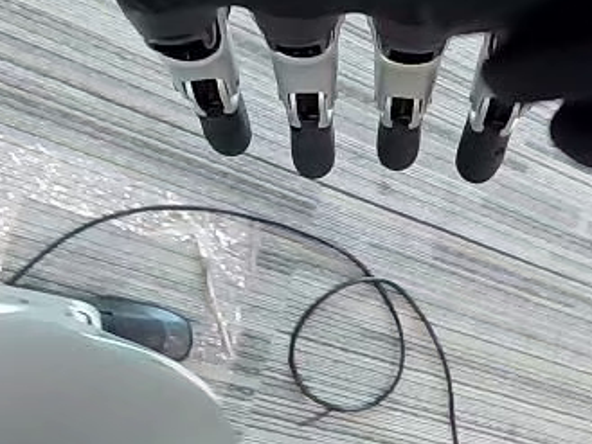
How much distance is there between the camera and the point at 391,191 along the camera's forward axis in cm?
64.8

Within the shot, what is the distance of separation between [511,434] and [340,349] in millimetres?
267

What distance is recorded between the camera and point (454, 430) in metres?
0.668

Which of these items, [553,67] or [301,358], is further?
[301,358]

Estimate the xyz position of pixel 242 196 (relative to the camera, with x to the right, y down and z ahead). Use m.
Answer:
(-0.056, -0.027, 0.623)

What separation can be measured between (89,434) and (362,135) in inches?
19.29

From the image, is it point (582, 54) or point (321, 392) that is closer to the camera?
point (582, 54)

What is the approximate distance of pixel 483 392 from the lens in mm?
669

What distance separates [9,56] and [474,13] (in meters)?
0.611

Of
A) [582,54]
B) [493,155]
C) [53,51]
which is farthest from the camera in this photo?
[53,51]

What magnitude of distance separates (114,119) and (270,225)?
188 mm

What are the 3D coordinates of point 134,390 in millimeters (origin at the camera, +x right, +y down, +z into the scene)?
(-61, 66, 226)

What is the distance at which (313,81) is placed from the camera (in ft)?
0.536

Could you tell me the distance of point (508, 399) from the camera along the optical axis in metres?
0.674

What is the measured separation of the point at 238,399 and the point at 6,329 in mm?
441

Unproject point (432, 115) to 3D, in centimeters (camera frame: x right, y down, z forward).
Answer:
(16.8, -13.1, 65.5)

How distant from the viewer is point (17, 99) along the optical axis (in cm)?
58.9

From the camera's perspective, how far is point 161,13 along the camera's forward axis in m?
0.109

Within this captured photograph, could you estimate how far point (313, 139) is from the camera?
0.637 feet

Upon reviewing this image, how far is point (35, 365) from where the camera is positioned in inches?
8.51

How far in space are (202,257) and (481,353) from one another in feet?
1.191

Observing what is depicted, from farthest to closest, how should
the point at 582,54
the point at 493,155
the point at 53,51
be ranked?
the point at 53,51
the point at 493,155
the point at 582,54

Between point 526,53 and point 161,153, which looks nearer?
point 526,53
